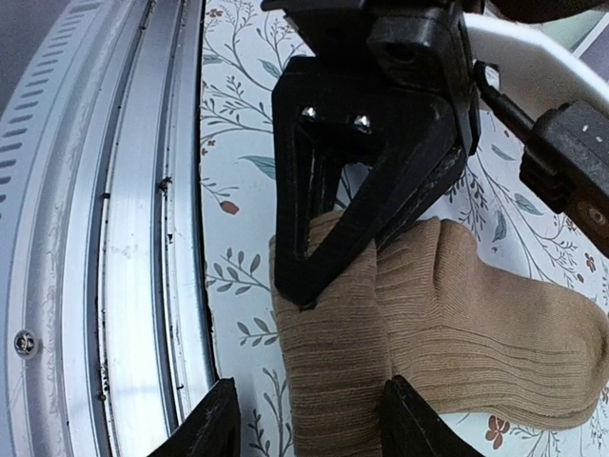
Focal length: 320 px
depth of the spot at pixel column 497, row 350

about 12.9 cm

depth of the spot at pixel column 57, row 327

about 9.7 cm

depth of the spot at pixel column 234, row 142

about 15.8 cm

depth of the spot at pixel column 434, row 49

about 6.5 cm

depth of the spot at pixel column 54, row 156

about 12.7 cm

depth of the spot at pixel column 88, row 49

about 16.6 cm

